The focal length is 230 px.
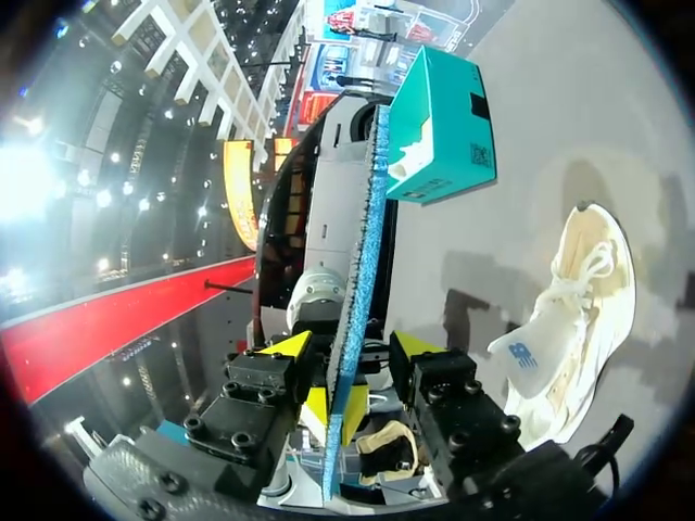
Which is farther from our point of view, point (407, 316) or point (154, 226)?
point (154, 226)

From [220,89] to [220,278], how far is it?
5.609 meters

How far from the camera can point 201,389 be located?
504.6 cm

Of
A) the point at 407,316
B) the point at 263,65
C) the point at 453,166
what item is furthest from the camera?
the point at 263,65

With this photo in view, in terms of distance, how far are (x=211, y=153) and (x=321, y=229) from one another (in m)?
5.111

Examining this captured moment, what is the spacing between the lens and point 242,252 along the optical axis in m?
6.624

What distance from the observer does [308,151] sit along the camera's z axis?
8.313 feet

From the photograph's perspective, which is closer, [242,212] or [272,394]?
[272,394]

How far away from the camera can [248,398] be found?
66 millimetres

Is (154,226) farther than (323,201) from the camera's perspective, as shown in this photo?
Yes

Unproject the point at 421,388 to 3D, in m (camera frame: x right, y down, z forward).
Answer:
(0.027, 0.051, 0.072)

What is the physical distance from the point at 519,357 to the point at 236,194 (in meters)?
6.810

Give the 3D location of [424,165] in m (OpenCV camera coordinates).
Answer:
(0.131, -0.151, 0.372)

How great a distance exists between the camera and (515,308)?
0.939ft

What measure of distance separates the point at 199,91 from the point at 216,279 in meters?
5.409

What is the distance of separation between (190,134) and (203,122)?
58.0 cm

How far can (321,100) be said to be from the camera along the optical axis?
5935mm

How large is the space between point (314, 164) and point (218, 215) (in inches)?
192.34

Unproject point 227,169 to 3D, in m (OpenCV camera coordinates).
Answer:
(-3.529, -2.339, 5.686)

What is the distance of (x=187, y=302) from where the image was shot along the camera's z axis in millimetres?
4878

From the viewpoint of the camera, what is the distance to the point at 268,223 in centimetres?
254.3

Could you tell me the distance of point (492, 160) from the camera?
1.135ft

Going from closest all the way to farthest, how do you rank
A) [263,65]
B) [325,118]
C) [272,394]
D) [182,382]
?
[272,394]
[325,118]
[182,382]
[263,65]
